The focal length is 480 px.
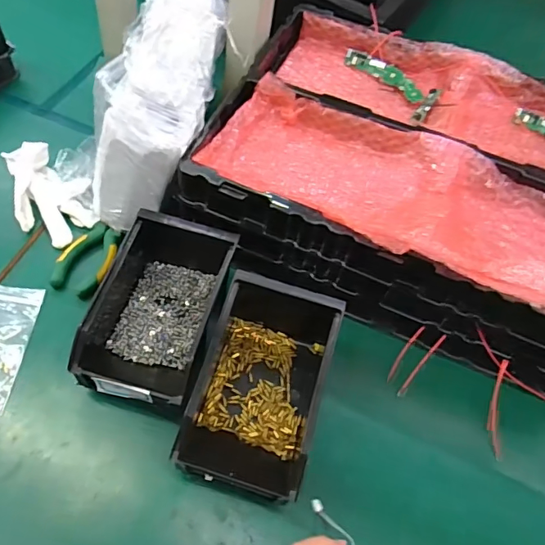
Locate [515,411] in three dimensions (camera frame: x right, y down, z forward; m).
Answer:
(0.227, 0.131, 0.465)

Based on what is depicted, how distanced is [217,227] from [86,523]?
0.957 feet

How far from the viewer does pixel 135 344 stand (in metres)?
0.458

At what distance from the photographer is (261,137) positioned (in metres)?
0.539

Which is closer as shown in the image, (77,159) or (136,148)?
(136,148)

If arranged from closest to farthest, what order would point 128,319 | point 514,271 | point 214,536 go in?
point 214,536
point 514,271
point 128,319

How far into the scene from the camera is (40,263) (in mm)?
503

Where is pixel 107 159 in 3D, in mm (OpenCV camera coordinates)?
(-162, -110, 470)

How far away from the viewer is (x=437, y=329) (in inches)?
19.32

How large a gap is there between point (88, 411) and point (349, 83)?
1.577 feet

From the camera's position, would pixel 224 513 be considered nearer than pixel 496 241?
Yes

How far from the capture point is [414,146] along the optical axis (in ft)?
1.720

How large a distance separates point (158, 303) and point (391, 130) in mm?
304

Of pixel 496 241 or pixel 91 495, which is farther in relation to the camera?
pixel 496 241

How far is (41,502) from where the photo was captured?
15.13 inches

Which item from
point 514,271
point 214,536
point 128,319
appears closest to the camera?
point 214,536

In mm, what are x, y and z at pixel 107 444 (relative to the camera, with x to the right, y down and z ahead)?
(-145, 151, 416)

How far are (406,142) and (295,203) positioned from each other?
6.28 inches

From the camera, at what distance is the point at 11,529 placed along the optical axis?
37.1cm

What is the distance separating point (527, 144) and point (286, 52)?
0.315 meters

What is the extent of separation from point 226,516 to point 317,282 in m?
0.236

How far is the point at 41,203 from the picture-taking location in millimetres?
527

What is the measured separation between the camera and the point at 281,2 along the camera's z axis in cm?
62.9
